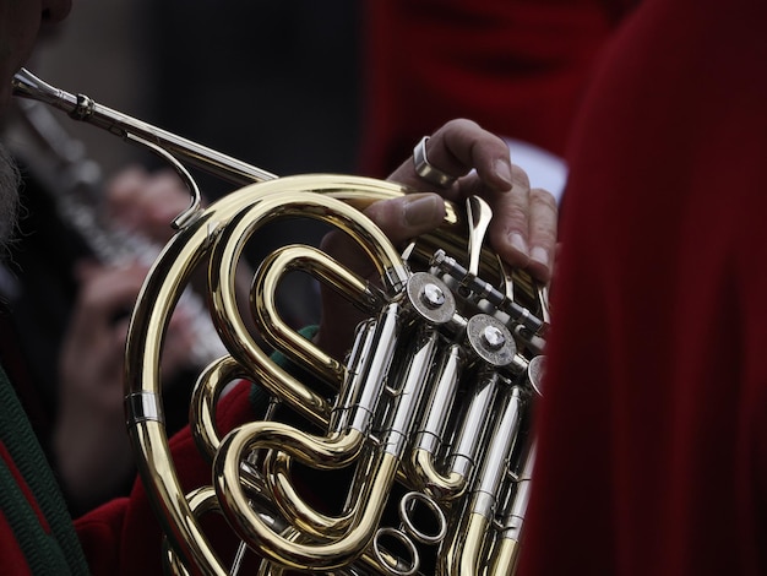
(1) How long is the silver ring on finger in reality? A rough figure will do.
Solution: Approximately 2 cm.
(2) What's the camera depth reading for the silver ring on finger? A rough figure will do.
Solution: Approximately 112 cm.
